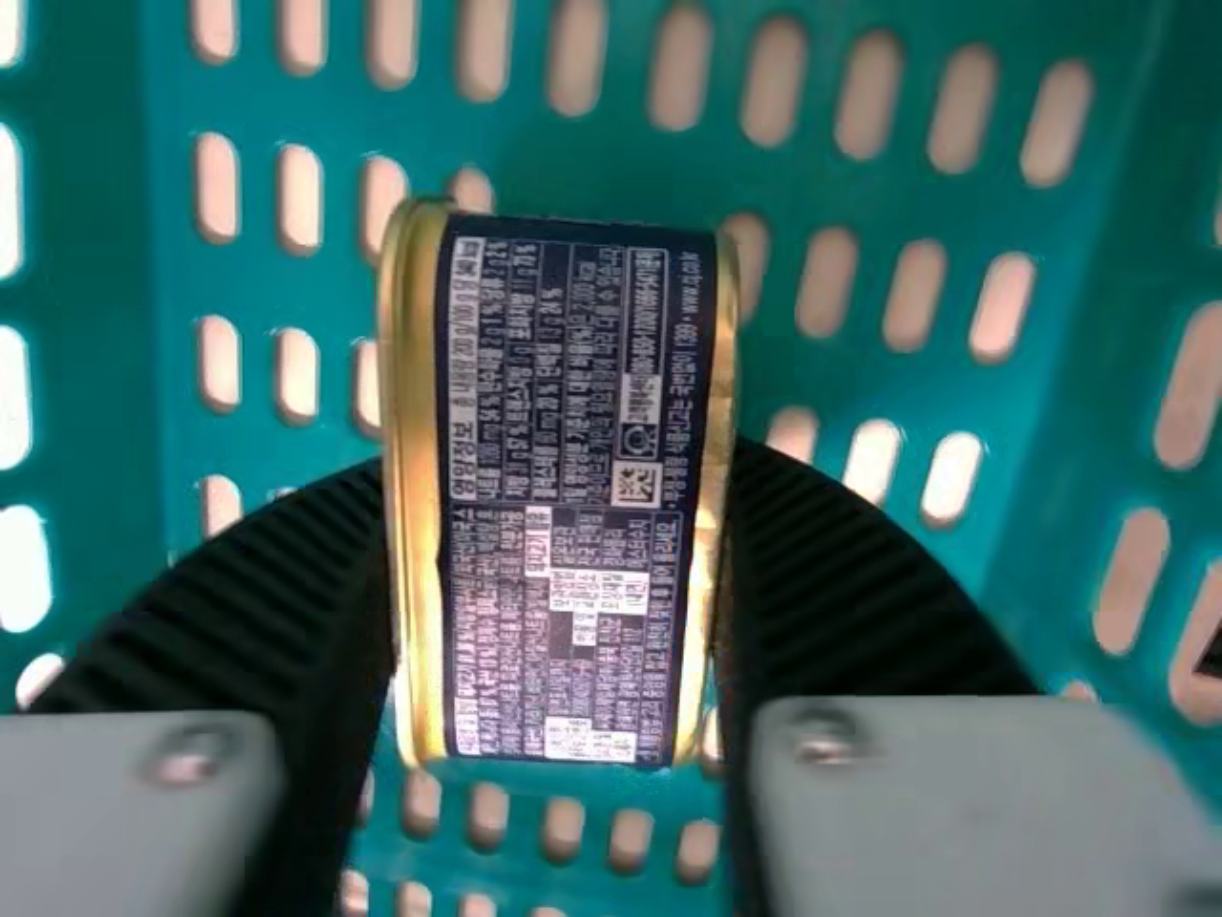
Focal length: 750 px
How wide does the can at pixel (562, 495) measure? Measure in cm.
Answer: Around 4.9 centimetres across.
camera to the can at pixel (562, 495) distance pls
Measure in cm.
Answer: 10.7 centimetres or so.
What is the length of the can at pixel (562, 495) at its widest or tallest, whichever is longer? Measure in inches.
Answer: About 3.3 inches.
